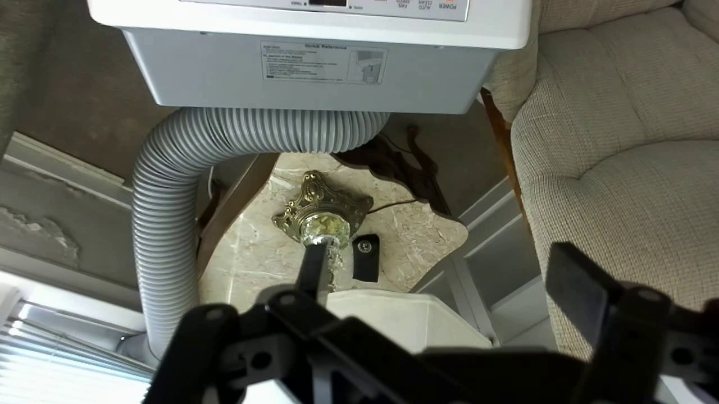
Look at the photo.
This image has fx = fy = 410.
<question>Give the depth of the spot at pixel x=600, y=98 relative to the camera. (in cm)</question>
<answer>80.1 centimetres</answer>
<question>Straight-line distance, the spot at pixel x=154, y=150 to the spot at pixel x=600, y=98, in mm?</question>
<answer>878 millimetres</answer>
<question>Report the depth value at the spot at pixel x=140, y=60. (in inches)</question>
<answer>18.7 inches</answer>
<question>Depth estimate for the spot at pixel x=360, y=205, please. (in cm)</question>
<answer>94.8 centimetres</answer>
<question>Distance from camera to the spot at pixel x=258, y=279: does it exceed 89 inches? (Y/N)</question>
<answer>N</answer>
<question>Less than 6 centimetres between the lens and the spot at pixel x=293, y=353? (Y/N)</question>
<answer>N</answer>
